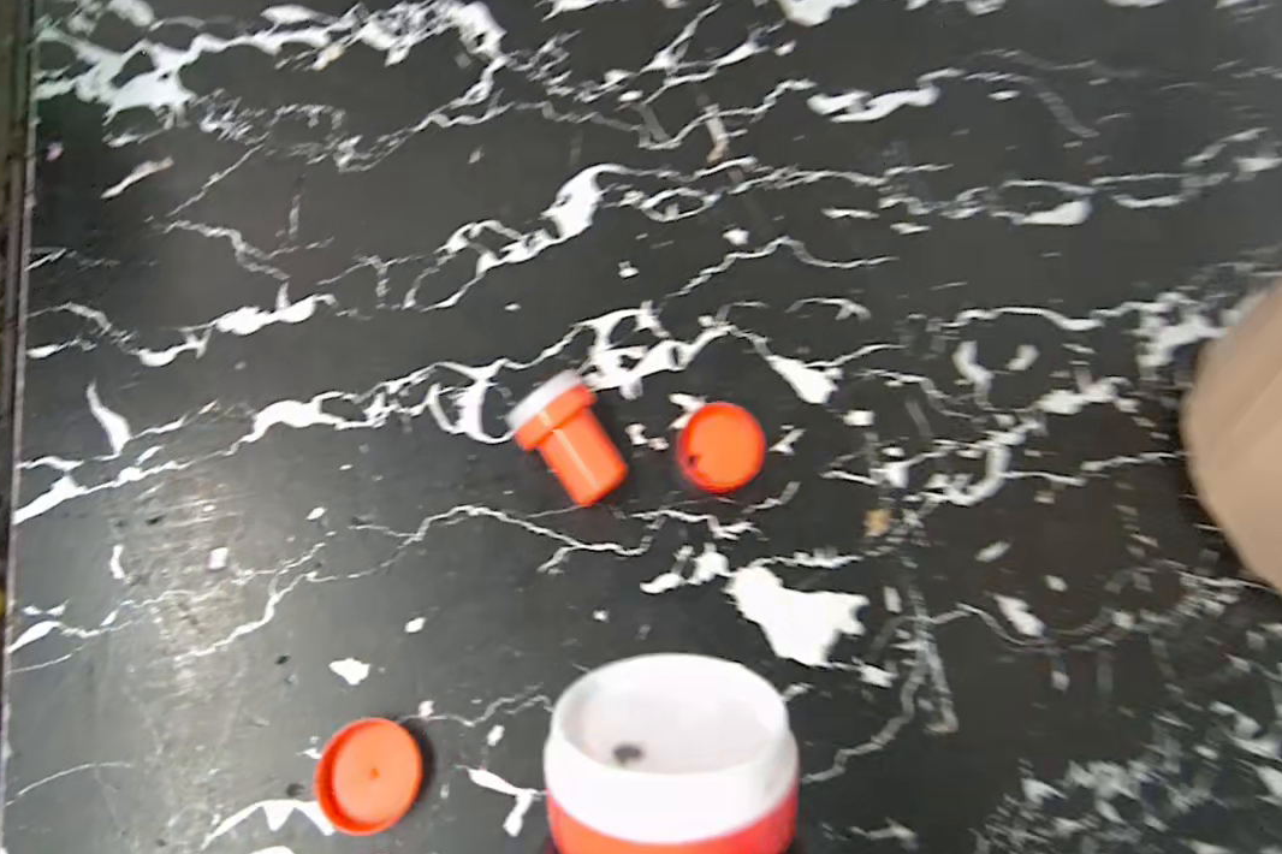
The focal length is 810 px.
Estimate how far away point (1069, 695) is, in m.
0.25
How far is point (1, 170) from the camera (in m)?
0.26
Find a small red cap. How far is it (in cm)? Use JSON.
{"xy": [368, 771], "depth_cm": 21.7}
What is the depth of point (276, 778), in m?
0.21
